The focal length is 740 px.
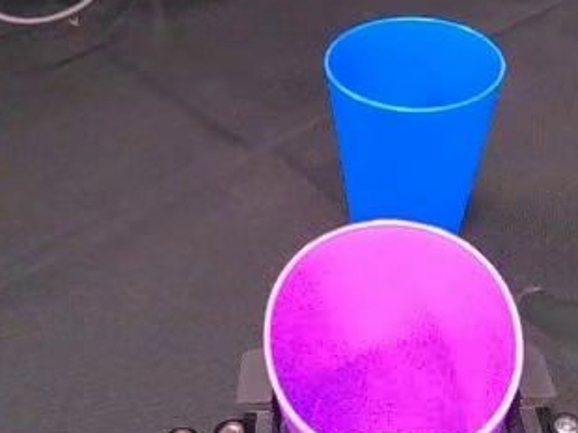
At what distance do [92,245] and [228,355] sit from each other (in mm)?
84

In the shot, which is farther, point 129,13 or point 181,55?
point 129,13

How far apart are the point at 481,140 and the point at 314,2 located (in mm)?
243

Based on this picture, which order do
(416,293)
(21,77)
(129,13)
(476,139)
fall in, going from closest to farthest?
(416,293)
(476,139)
(21,77)
(129,13)

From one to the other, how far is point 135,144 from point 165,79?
0.060 m

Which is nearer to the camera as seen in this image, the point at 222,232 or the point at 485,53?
the point at 485,53

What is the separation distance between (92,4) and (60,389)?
0.969 feet

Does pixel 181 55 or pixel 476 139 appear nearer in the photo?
pixel 476 139

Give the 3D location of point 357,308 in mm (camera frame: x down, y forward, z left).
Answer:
(23, 190, -18)

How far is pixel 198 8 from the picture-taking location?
1.530 feet

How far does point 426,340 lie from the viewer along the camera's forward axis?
193mm

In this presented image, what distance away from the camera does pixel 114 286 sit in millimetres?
296

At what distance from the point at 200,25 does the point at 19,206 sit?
173 millimetres

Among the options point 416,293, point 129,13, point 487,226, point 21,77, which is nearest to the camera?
point 416,293

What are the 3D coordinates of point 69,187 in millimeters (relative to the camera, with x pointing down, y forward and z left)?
(-14, 342, 99)

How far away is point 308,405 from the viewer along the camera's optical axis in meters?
0.198

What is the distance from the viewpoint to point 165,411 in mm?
253

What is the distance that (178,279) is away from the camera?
297mm

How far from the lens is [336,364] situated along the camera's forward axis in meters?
0.200

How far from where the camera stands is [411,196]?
0.261m

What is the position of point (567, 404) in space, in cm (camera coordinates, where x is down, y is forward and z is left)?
(6.2, 24.3, -9.2)

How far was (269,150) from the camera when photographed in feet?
1.161

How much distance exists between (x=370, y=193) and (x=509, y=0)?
254 mm
